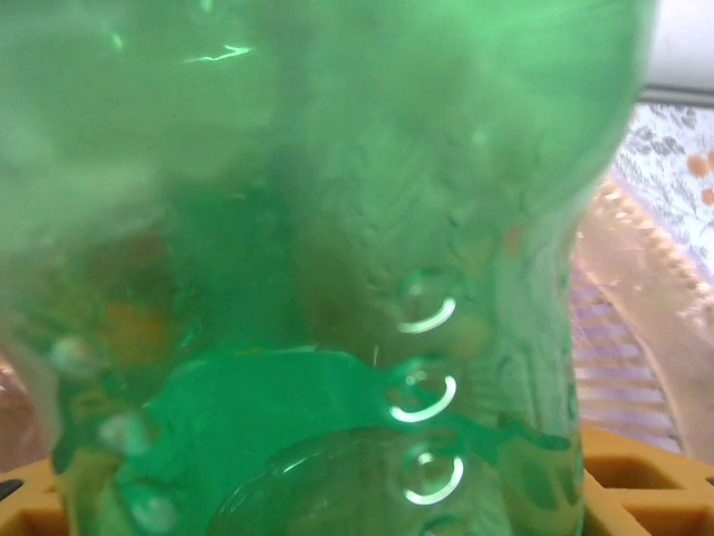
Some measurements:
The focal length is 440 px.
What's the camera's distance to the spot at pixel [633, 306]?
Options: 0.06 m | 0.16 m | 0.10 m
0.10 m
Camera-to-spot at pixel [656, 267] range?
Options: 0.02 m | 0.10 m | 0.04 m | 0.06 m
0.10 m
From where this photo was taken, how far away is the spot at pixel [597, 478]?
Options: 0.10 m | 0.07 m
0.07 m
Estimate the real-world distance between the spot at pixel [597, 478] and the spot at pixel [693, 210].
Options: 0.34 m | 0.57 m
0.57 m
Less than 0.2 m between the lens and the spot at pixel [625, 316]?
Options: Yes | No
Yes
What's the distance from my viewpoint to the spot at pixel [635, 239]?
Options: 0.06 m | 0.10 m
0.10 m
